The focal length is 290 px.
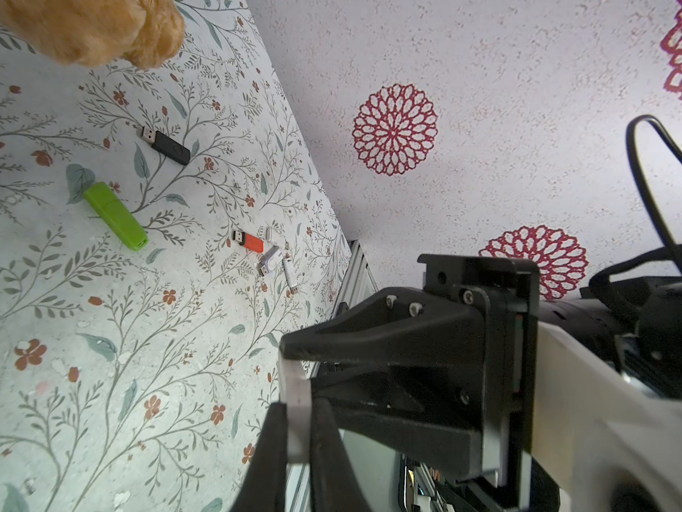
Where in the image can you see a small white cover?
(297, 381)

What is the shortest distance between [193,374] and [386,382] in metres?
0.22

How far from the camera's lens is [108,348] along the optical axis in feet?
0.68

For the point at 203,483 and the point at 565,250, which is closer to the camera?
the point at 203,483

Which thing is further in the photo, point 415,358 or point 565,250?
point 565,250

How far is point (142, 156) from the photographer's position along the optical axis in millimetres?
267

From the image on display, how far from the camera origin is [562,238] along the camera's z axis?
0.70 m

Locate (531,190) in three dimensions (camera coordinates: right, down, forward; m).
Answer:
(0.395, -0.129, 0.660)

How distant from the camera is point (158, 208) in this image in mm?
271

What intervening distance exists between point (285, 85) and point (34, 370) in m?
0.64

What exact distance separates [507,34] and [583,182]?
31.1cm

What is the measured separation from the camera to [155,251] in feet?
0.85

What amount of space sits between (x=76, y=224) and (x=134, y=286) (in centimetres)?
6.4

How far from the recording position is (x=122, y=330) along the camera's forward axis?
8.61 inches

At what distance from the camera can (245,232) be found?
15.06 inches

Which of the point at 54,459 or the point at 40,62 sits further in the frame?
the point at 40,62

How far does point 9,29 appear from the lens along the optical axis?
135 millimetres

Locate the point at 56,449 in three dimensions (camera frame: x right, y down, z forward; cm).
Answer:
(-18.9, 12.1, 16.8)
